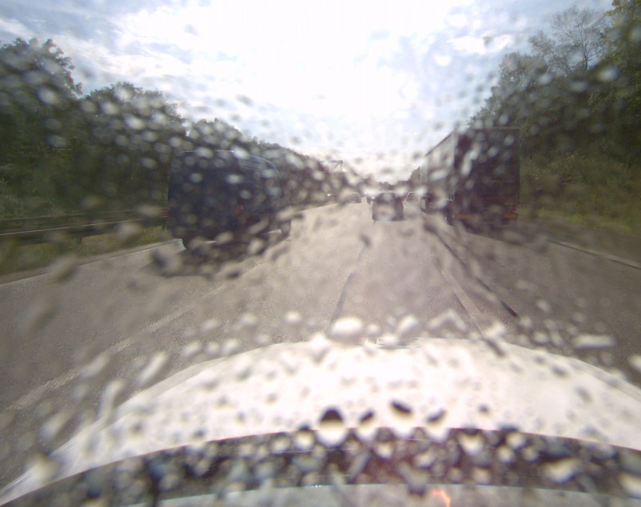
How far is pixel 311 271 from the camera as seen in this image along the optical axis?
7.76 metres

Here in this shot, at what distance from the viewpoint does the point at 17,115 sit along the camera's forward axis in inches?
1535

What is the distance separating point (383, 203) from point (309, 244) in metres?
9.95

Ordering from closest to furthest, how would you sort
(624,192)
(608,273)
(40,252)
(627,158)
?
(608,273)
(40,252)
(624,192)
(627,158)

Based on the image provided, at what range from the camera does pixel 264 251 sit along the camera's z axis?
10.9 meters

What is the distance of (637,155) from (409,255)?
20.4m

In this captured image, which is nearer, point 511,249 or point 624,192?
point 511,249

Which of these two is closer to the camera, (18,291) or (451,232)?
(18,291)

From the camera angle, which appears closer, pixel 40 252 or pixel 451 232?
pixel 40 252

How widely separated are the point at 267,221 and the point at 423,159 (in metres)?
18.2

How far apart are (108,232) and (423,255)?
889 centimetres

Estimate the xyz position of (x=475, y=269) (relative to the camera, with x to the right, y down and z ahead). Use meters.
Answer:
(3.00, 0.32, 7.34)

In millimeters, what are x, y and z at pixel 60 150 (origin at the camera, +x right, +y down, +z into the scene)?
(-33022, -13569, 55505)

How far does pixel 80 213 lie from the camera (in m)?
44.0

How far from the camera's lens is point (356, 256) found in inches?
364

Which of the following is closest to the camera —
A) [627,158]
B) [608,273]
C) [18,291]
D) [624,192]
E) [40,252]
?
[608,273]

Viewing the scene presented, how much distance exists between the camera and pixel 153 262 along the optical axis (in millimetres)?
9716

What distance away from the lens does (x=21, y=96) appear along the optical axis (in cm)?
3842

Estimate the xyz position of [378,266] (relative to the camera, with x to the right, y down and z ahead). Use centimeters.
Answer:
(122, 25, 803)

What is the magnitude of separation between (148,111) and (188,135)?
891 inches

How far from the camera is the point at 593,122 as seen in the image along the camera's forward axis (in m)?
23.5

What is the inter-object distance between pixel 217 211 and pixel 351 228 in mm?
7589

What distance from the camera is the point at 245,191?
10553 millimetres
